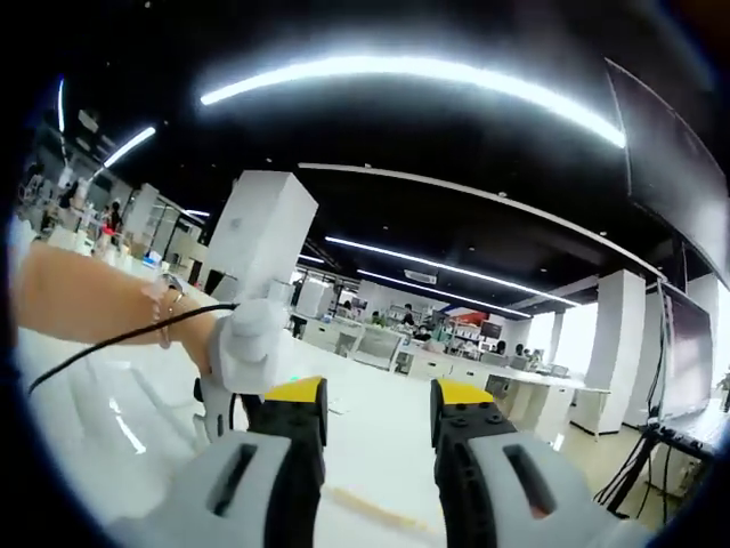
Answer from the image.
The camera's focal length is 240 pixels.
Tell me which of the point at (x=481, y=220) and the point at (x=520, y=335) sits nearer to the lens. Return JSON. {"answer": "point at (x=481, y=220)"}
which is deeper the point at (x=447, y=87) or the point at (x=268, y=139)
Return JSON. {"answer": "point at (x=268, y=139)"}
Find the depth of the point at (x=532, y=426). Give it in m. A rough figure will do. Return JSON. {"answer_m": 1.8}
Depth to the point at (x=559, y=303), please. Give it in m. A rough figure will do. Return JSON. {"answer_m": 4.0}
I'm wondering how far the point at (x=481, y=220) is from the point at (x=424, y=480). Give it in m. A rough figure will do. Return JSON. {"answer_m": 3.2}
